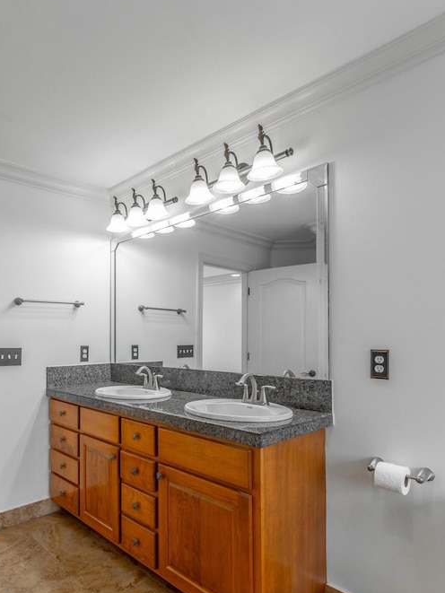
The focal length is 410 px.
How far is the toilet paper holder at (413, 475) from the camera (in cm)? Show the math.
Edge pixels: (368, 464), (435, 478)
Real size ≈ 24.9 cm
Size in pixels = √((435 − 368)² + (478 − 464)²) = 68 px
Depth = focal length × real size / size in pixels = 410 × 24.9 / 68 = 150.1 cm
